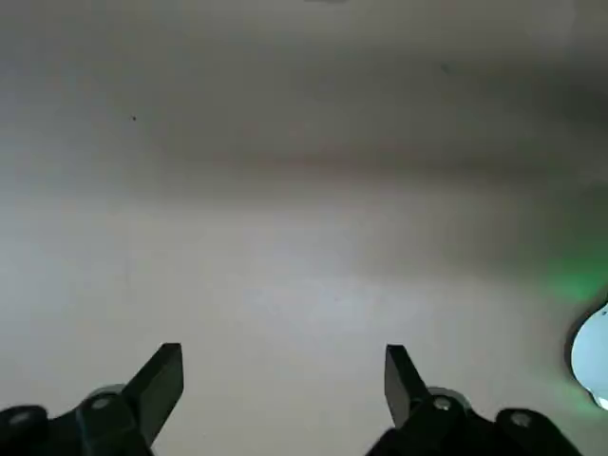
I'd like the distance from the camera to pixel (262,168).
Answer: Around 18.1 in.
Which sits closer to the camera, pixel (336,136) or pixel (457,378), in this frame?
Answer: Pixel (336,136).
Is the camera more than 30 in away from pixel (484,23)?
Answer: No.
